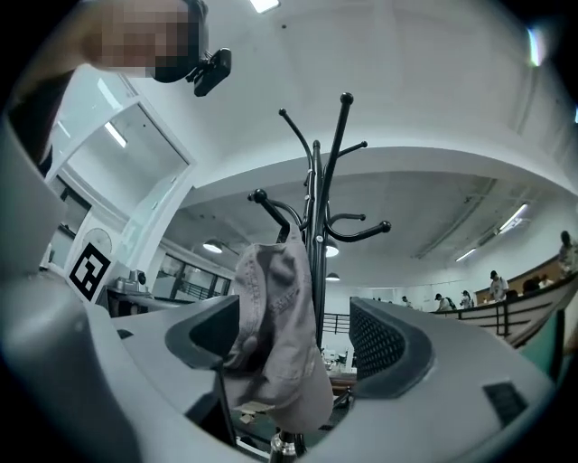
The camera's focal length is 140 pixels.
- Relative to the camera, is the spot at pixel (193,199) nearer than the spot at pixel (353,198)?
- Yep.
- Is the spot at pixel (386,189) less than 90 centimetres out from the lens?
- Nope.
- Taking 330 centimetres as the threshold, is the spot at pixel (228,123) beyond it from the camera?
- Nope.
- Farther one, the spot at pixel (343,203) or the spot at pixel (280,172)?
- The spot at pixel (343,203).
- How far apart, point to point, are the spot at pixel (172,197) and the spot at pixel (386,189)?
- 327 centimetres.
